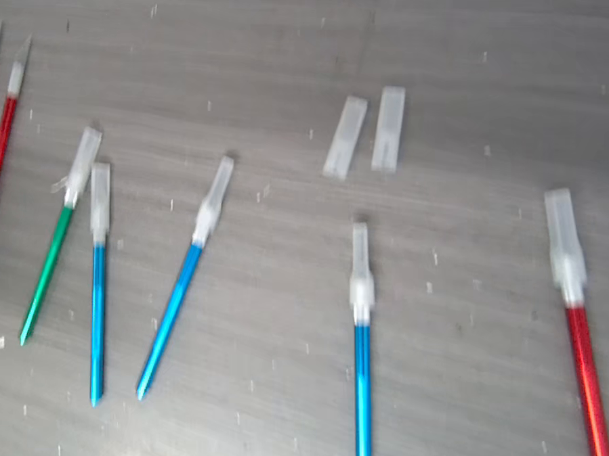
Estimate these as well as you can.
By my estimate, the surface at [276, 281] is 10.6in from the camera.
The straight-line distance between the surface at [3, 365] and the surface at [257, 126] is 9.4in.
The direct distance between the surface at [406, 35] and the surface at [320, 157] works out to 3.1in.
Along the camera's viewing axis, the surface at [181, 355] is 10.7in out.
The camera sees the surface at [3, 365] at a depth of 11.3in.
The real-world distance between the surface at [73, 34] and the surface at [181, 355] is approximately 9.0in.
The depth of the surface at [257, 126] is 11.0in.
